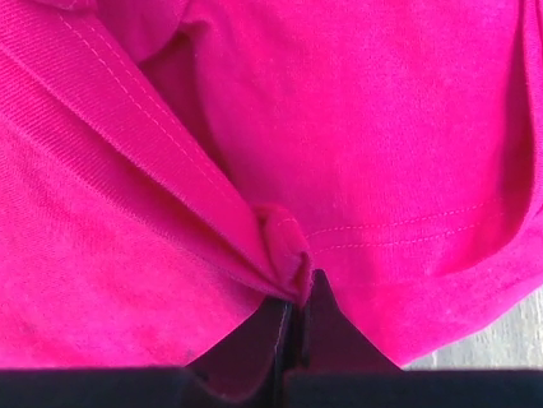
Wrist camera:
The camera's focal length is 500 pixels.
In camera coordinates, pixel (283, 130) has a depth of 15.5 centimeters.
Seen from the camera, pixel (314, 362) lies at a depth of 8.1 centimeters.
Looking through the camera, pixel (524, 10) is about 14.7 centimeters away.
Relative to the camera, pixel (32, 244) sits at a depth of 16.3 centimeters.
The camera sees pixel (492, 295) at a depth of 17.8 centimeters.
